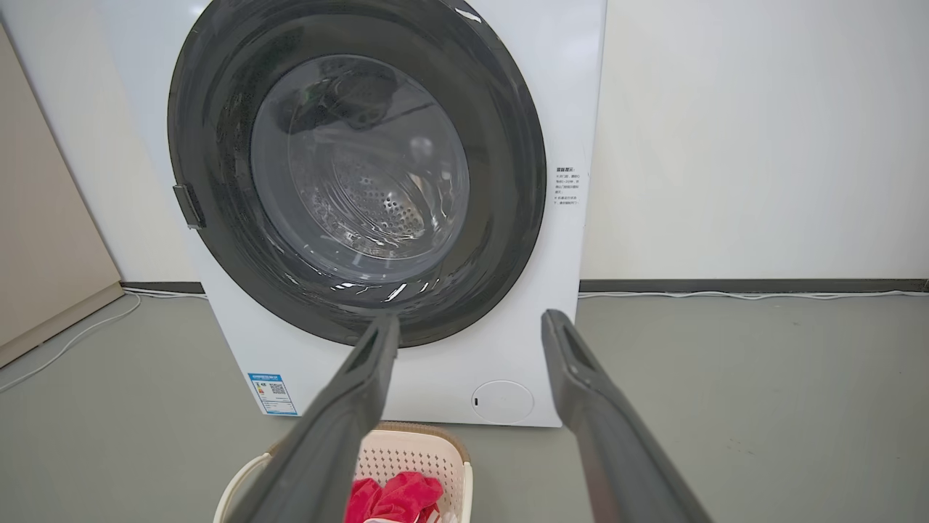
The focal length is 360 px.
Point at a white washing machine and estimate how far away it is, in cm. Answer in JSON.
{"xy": [366, 128], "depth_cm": 49.3}
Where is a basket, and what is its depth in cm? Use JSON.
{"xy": [404, 447], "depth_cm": 54.6}
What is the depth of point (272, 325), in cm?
62.3
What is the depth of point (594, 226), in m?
1.02
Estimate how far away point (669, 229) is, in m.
1.00
